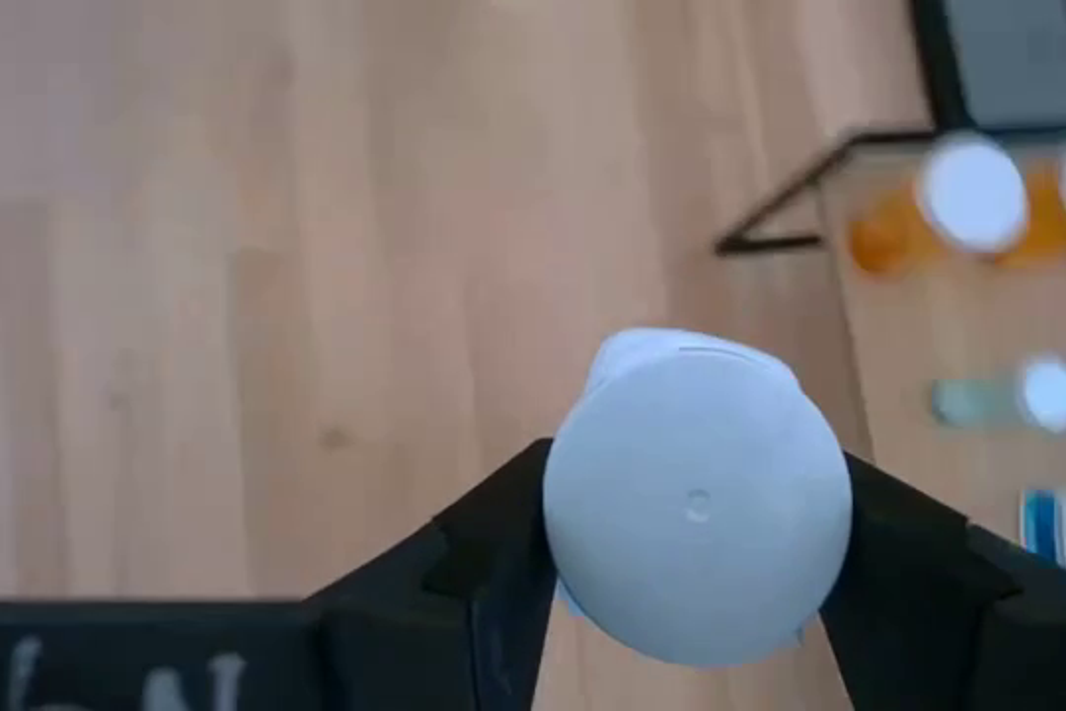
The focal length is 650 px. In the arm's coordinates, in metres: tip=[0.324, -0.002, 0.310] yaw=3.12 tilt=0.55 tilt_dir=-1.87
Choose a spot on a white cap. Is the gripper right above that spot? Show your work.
White cap: at (697, 492)
Going straight down, the gripper lands at: (678, 464)
Gap right in the picture ~ -0.005 m, ignoring height (the point only appears right of the landing spot because of the viewpoint)
Gap up in the picture ~ -0.003 m
Picture right, in the arm's axes = (cos(yaw), sin(yaw)) = (cos(3.12), sin(3.12)) = (-1.000, 0.022)
Picture up, in the arm's axes = (-sin(yaw), cos(yaw)) = (-0.022, -1.000)
Move = gap right * picture right + gap up * picture up = -0.005 * (-1.000, 0.022) + (-0.003) * (-0.022, -1.000) = (0.005, 0.003) m
Goal = tip + move = (0.324, -0.002) + (0.005, 0.003) = (0.329, 0.001) m
Distance to move = sqrt(0.005**2 + 0.003**2) = 0.006 m
Lined up (within 0.02 m)? 0.006 < 0.02, so yes
